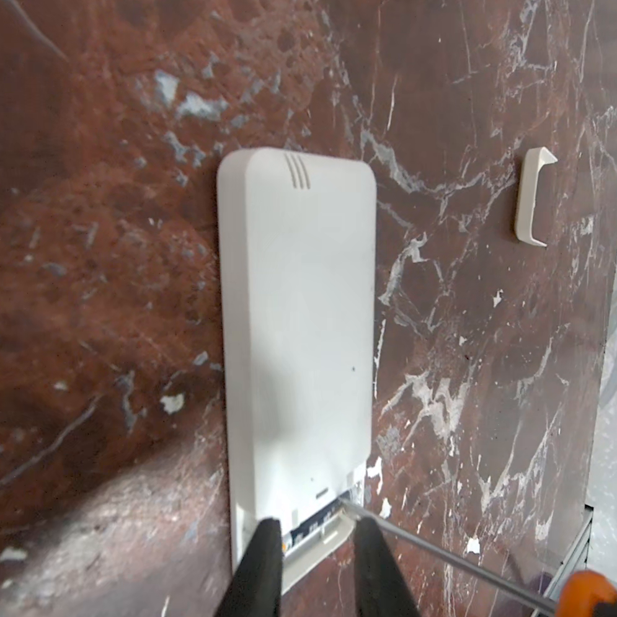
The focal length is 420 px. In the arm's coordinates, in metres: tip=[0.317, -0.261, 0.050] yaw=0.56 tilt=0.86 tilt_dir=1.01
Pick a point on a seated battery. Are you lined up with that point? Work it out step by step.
Seated battery: pixel (309, 530)
Spot straight below the gripper: (232, 491)
Offset right in the image ≈ 0.026 m
Offset up in the image ≈ -0.022 m
Image right, in the arm's axes = (cos(yaw), sin(yaw)) = (cos(0.56), sin(0.56)) = (0.847, 0.531)
Image up, in the arm's axes = (-sin(yaw), cos(yaw)) = (-0.531, 0.847)
Move = offset right · image right + offset up · image up = 0.026 · (0.847, 0.531) + (-0.022) · (-0.531, 0.847) = (0.034, -0.005) m
Goal = tip + move = (0.317, -0.261) + (0.034, -0.005) = (0.351, -0.266) m
Length of the move = √(0.034² + (-0.005)²) = 0.034 m
Lined up (within 0.02 m)? 0.034 ≥ 0.02, so no
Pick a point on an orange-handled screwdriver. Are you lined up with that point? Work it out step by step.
Orange-handled screwdriver: pixel (586, 611)
Spot straight below the gripper: (232, 491)
Offset right in the image ≈ 0.021 m
Offset up in the image ≈ 0.000 m
Image right, in the arm's axes = (cos(yaw), sin(yaw)) = (cos(0.56), sin(0.56)) = (0.847, 0.531)
Image up, in the arm's axes = (-sin(yaw), cos(yaw)) = (-0.531, 0.847)
Move = offset right · image right + offset up · image up = 0.021 · (0.847, 0.531) + 0.000 · (-0.531, 0.847) = (0.018, 0.011) m
Goal = tip + move = (0.317, -0.261) + (0.018, 0.011) = (0.335, -0.250) m
Length of the move = √(0.018² + 0.011²) = 0.021 m
Lined up (within 0.02 m)? 0.021 ≥ 0.02, so no
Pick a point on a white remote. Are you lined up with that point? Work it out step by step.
White remote: pixel (297, 320)
Spot straight below the gripper: (232, 491)
Offset right in the image ≈ 0.016 m
Offset up in the image ≈ 0.043 m
Image right, in the arm's axes = (cos(yaw), sin(yaw)) = (cos(0.56), sin(0.56)) = (0.847, 0.531)
Image up, in the arm's axes = (-sin(yaw), cos(yaw)) = (-0.531, 0.847)
Move = offset right · image right + offset up · image up = 0.016 · (0.847, 0.531) + 0.043 · (-0.531, 0.847) = (-0.009, 0.045) m
Goal = tip + move = (0.317, -0.261) + (-0.009, 0.045) = (0.308, -0.216) m
Length of the move = √((-0.009)² + 0.045²) = 0.046 m
Lined up (within 0.02 m)? 0.046 ≥ 0.02, so no
